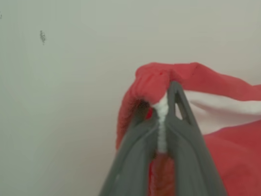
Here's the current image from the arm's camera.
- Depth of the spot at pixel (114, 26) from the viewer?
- roughly 22.1 cm
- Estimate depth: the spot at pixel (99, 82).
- roughly 23.8 cm
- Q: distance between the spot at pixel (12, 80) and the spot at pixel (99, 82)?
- roughly 7.5 cm
